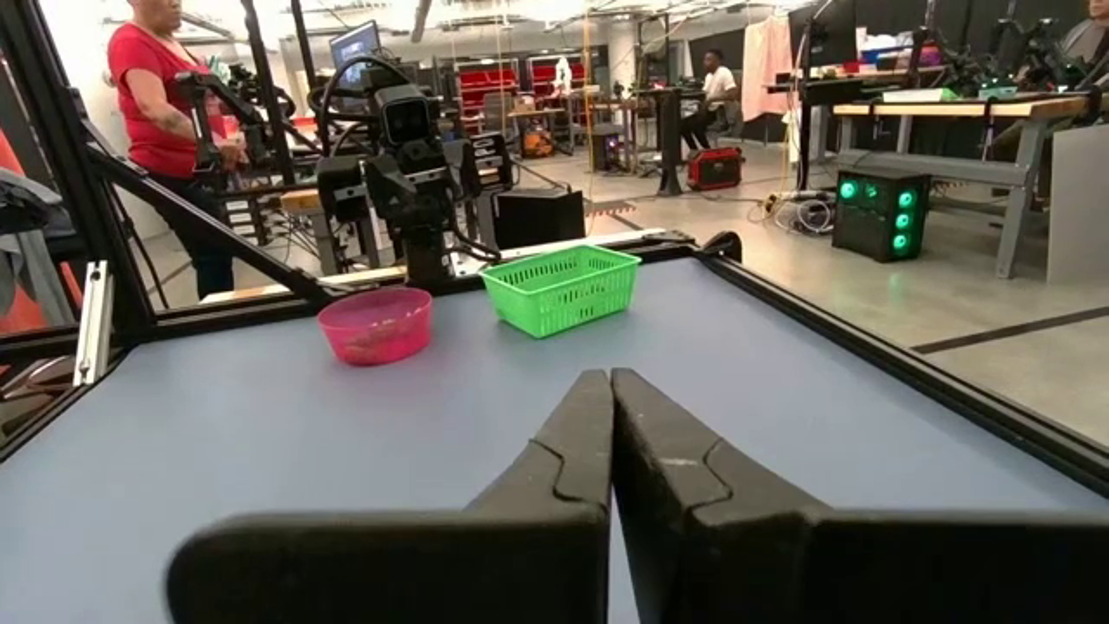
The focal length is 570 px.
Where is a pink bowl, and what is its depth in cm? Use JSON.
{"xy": [383, 340], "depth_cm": 54.6}
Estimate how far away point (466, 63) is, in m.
4.35
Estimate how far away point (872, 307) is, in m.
2.49
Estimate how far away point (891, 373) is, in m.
0.45
